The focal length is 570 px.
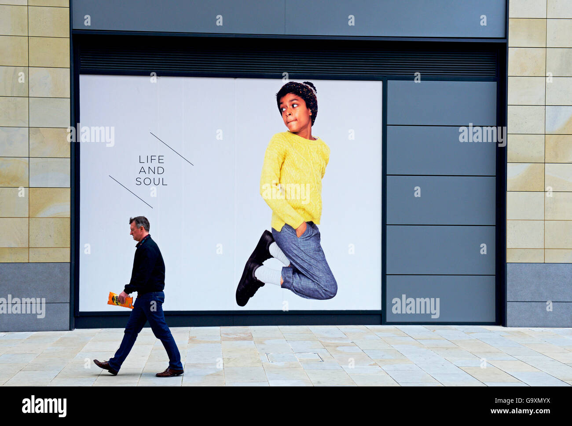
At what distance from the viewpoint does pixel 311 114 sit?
34.1ft

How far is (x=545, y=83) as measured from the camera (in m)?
10.4

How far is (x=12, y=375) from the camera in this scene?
6.94m

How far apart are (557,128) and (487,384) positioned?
5753 mm

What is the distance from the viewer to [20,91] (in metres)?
9.70

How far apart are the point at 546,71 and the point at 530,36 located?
2.31ft

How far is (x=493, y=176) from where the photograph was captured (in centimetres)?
1059

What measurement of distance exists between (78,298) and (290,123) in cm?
486

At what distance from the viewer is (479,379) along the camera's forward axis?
6.96m

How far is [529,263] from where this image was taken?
10430 mm

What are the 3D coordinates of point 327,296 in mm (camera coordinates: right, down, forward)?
(757, 1530, 10359)

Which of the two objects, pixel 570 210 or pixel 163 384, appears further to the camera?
pixel 570 210

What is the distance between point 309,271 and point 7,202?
5342 mm

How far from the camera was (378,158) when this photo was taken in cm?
1046

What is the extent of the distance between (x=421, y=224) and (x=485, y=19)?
12.9 ft

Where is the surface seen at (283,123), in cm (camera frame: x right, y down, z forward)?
(-4, -162, 1032)

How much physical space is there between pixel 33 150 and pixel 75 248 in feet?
5.97

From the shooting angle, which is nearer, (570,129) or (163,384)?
(163,384)

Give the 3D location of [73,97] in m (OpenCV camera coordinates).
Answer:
(-3.70, -2.01, 9.91)

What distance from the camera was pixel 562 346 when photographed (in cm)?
891

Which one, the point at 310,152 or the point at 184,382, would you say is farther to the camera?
the point at 310,152
